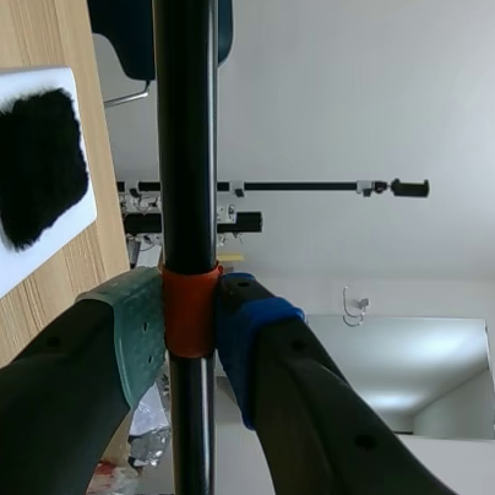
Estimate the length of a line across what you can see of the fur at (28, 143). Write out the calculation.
Real size ≈ 7.2 cm
Opposite edges: (14, 100), (55, 220)
Size in the image = √((55 − 14)² + (220 − 100)²) = 127 px
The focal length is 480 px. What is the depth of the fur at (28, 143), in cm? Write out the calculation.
Distance from the camera = focal length × real size ÷ size in the image = 480 × 7.2 ÷ 127 = 27.2 cm
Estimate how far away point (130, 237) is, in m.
2.113
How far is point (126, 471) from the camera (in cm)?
191.8
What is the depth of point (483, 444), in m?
2.192
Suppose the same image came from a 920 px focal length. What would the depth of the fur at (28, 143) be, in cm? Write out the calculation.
Distance from the camera = focal length × real size ÷ size in the image = 920 × 7.2 ÷ 127 = 52.2 cm
